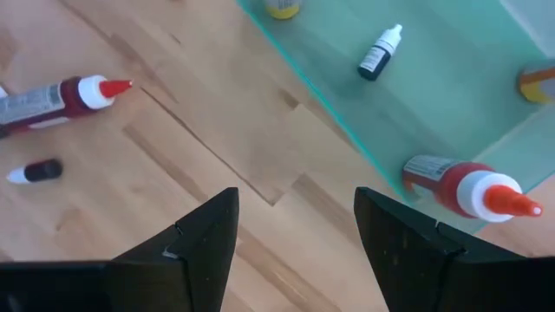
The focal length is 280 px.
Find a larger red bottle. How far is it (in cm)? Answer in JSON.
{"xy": [41, 108], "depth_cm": 24.0}
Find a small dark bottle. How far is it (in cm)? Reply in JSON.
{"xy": [376, 59], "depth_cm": 22.8}
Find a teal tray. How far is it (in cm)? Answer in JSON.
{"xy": [442, 107], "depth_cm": 24.5}
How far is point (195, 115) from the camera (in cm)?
26.3
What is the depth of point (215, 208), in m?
0.086
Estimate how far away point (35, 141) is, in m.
0.277
